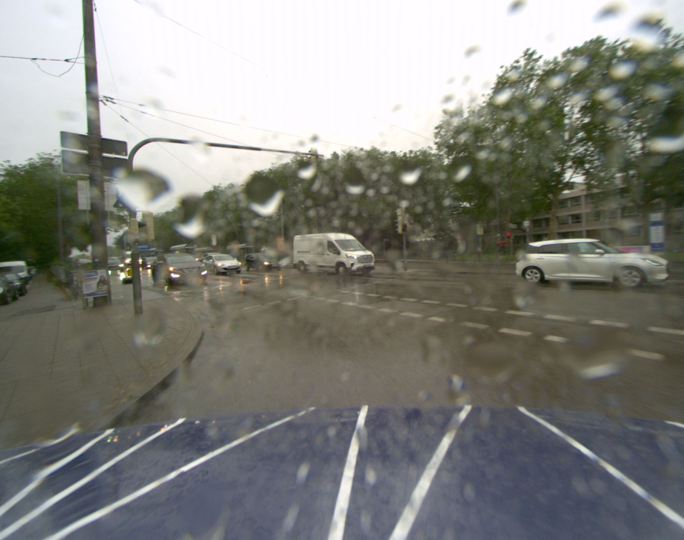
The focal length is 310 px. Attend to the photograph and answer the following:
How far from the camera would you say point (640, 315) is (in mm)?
7929

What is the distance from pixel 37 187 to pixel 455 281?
60.2 metres

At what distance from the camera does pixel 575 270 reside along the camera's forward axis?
880cm

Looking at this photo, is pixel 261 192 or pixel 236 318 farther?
pixel 261 192

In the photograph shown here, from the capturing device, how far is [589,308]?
8.57 metres

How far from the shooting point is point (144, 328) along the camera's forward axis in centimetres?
808

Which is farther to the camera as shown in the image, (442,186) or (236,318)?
(442,186)

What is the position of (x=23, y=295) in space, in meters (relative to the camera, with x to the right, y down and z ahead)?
(-18.39, 1.39, 19.52)

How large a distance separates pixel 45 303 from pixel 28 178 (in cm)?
5098

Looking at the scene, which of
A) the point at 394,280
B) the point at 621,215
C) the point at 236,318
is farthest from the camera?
the point at 621,215

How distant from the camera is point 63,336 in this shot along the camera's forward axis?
7.79 metres

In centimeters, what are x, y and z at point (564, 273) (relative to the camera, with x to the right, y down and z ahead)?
(700, 12, 901)

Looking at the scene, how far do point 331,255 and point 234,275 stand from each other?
8.69 metres

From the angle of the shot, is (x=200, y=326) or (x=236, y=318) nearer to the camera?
(x=200, y=326)

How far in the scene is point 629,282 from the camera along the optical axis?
26.0ft

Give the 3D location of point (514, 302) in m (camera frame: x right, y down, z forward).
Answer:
(5.97, 1.10, 10.10)

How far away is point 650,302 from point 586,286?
72.5 inches

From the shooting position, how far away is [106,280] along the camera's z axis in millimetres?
11092

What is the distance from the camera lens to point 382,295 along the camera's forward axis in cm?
1060

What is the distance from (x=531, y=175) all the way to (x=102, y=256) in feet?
99.3

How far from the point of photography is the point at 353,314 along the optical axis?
7.74 m

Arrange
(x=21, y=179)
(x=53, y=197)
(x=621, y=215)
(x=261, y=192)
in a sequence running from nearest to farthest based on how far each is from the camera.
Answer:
(x=621, y=215) → (x=53, y=197) → (x=21, y=179) → (x=261, y=192)

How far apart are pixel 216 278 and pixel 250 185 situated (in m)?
63.4
